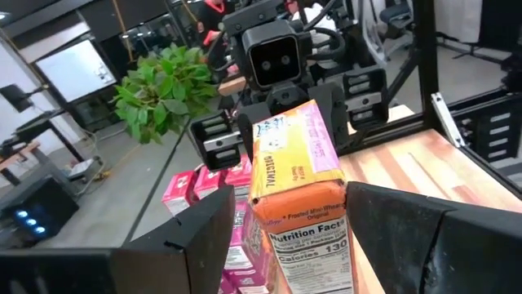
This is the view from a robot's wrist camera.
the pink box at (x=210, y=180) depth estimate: 42.7 centimetres
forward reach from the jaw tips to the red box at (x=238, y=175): 28.1 centimetres
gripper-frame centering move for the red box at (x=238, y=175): left by 5.0 centimetres, down by 12.5 centimetres
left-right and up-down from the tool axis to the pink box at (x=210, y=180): left by 9.6 centimetres, down by 13.7 centimetres
